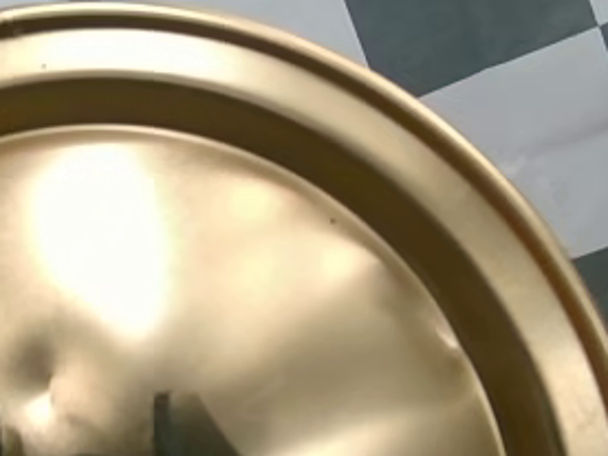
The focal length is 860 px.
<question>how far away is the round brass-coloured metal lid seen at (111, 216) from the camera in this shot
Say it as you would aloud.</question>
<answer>fifteen centimetres</answer>
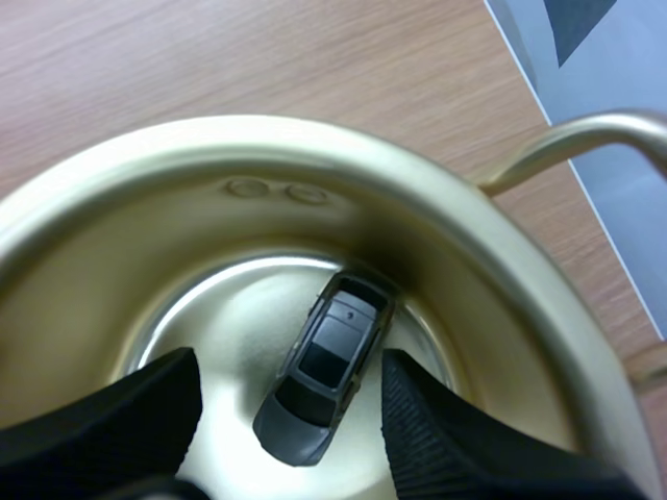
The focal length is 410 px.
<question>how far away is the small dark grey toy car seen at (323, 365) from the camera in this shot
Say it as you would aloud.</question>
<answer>twelve centimetres</answer>
